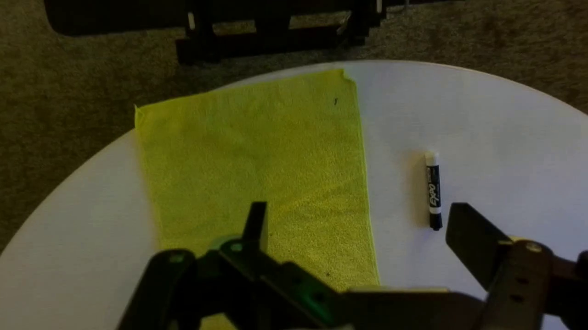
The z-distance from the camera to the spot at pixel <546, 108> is 49.1 cm.
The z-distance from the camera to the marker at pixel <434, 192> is 50.3 cm.
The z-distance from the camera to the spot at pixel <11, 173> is 120.9 cm.
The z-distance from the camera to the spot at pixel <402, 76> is 47.8 cm.
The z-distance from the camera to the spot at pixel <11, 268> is 49.9 cm.
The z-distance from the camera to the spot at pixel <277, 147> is 48.6 cm.
